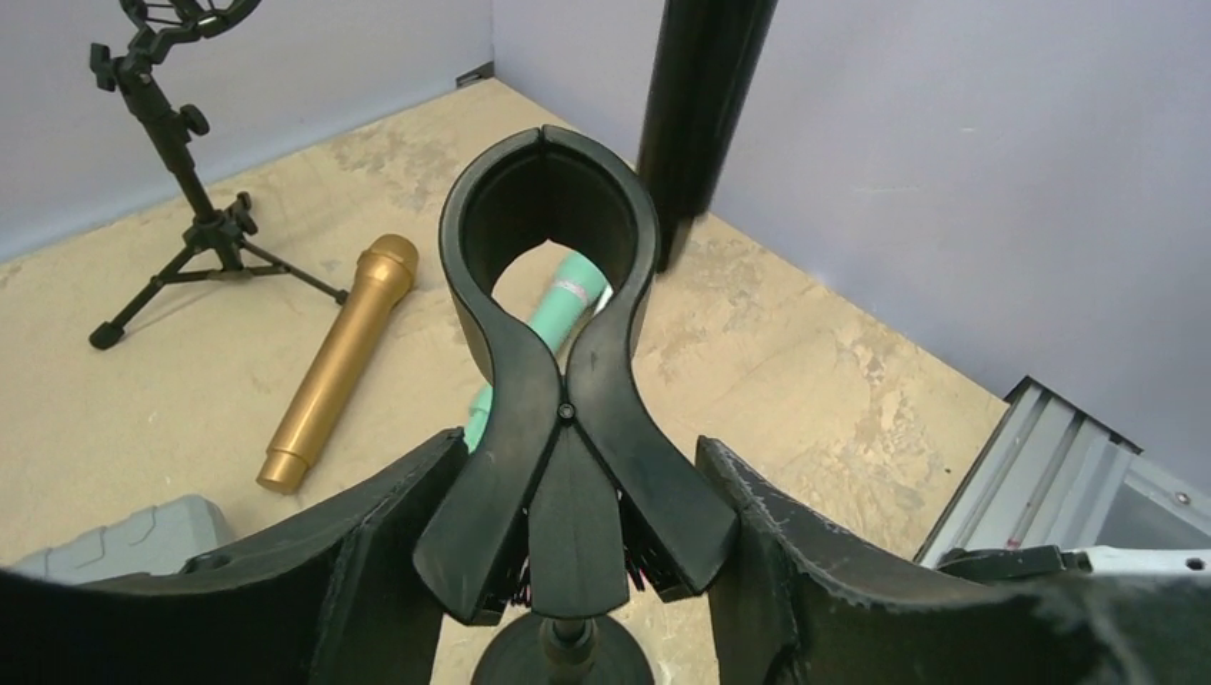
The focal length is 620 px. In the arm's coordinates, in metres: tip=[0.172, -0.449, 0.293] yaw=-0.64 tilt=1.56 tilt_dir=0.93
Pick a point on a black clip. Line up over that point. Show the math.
Black clip: at (577, 495)
Going straight down, the gripper lands at: (581, 448)
Gap right in the picture ≈ -0.001 m
Gap up in the picture ≈ -0.032 m
Picture right, in the arm's axes = (cos(yaw), sin(yaw)) = (cos(-0.64), sin(-0.64)) = (0.802, -0.597)
Picture up, in the arm's axes = (-sin(yaw), cos(yaw)) = (0.597, 0.802)
Move = gap right * picture right + gap up * picture up = -0.001 * (0.802, -0.597) + (-0.032) * (0.597, 0.802) = (-0.020, -0.025) m
New position = tip + move = (0.172, -0.449) + (-0.020, -0.025) = (0.152, -0.474) m
Length of the move = sqrt((-0.020)^2 + (-0.025)^2) = 0.032 m
Lined up before moving (within 0.02 m)? 0.032 >= 0.02, so no
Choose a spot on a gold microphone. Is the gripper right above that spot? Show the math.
Gold microphone: at (384, 278)
Going straight down, the gripper lands at: (581, 448)
Gap right in the picture ≈ -0.160 m
Gap up in the picture ≈ 0.299 m
Picture right, in the arm's axes = (cos(yaw), sin(yaw)) = (cos(-0.64), sin(-0.64)) = (0.802, -0.597)
Picture up, in the arm's axes = (-sin(yaw), cos(yaw)) = (0.597, 0.802)
Move = gap right * picture right + gap up * picture up = -0.160 * (0.802, -0.597) + 0.299 * (0.597, 0.802) = (0.050, 0.335) m
New position = tip + move = (0.172, -0.449) + (0.050, 0.335) = (0.222, -0.114) m
Length of the move = sqrt(0.050^2 + 0.335^2) = 0.339 m
Lined up (within 0.02 m)? 0.339 >= 0.02, so no
